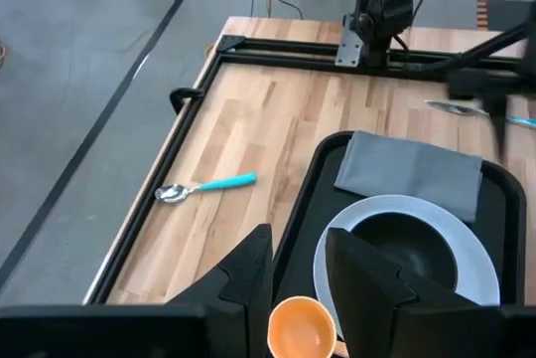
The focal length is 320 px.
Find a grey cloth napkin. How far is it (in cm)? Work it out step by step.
Position in the image: (389, 165)
Edges: (344, 157), (478, 190)
Apparent span = √((478 − 344)² + (190 − 157)²) = 138 px
True span ≈ 24.3 cm
Distance from the camera = focal length × true span ÷ apparent span = 320 × 24.3 ÷ 138 = 56.3 cm
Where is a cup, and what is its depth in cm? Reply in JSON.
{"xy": [301, 332], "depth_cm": 41.7}
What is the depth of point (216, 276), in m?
0.07
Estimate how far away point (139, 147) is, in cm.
187.4
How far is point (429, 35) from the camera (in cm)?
82.8
